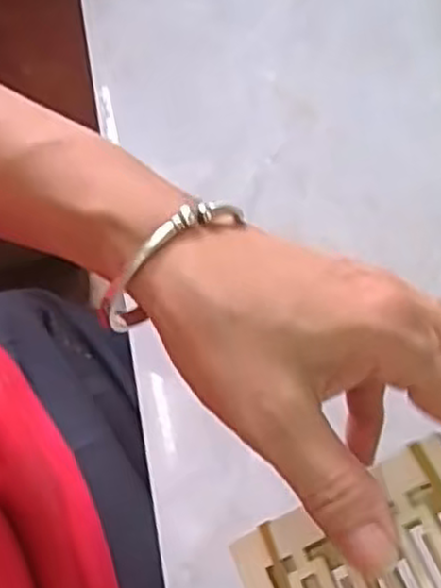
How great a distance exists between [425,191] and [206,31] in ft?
0.502

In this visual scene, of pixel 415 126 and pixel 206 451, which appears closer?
pixel 206 451

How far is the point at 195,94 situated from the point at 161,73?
0.023 m

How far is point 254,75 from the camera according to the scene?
419 mm

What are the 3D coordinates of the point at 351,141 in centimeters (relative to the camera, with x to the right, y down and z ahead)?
(7.4, -8.5, 41.1)

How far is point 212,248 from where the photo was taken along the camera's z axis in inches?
8.87

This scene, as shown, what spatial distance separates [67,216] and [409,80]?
10.04 inches

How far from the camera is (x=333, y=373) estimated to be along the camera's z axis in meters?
0.223

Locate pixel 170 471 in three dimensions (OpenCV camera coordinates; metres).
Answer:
(-0.024, 0.088, 0.371)

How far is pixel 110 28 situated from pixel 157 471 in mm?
248

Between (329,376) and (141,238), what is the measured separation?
2.77 inches

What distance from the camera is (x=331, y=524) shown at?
216 mm

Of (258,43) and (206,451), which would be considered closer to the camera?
(206,451)

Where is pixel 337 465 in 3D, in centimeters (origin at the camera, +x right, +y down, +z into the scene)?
(3.5, 5.0, 21.5)

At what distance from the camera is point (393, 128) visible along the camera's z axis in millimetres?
410

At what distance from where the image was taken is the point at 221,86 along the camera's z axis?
41.9cm

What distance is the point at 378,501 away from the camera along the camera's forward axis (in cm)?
21.7

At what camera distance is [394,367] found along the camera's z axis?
0.718ft

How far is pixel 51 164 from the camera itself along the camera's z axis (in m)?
0.237

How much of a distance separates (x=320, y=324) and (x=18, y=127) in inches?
4.54
